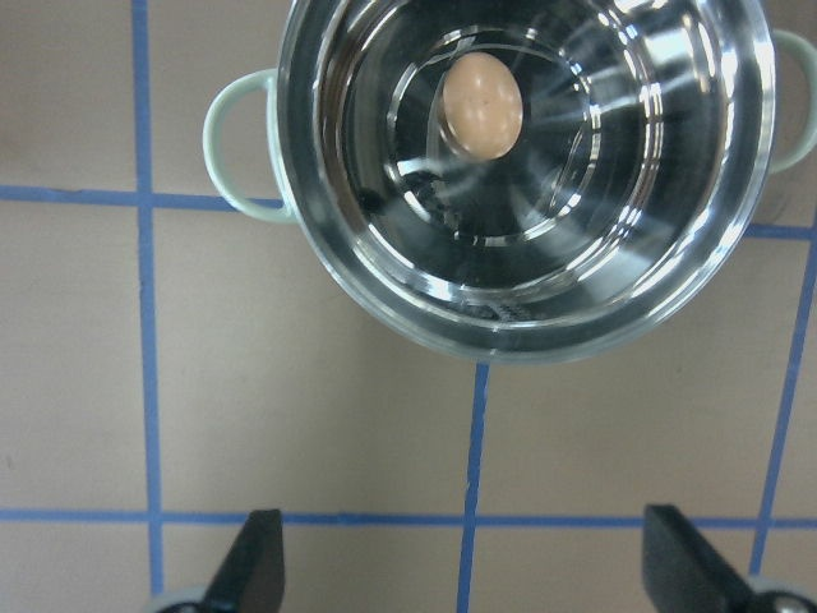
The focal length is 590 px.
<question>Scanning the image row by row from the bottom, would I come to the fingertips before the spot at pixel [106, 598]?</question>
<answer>No.</answer>
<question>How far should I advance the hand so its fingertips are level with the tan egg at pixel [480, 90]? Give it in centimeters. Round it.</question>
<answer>Looks like 18 centimeters.</answer>
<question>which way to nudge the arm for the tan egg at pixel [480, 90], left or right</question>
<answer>right</answer>
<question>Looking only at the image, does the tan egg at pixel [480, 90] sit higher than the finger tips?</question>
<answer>Yes.</answer>
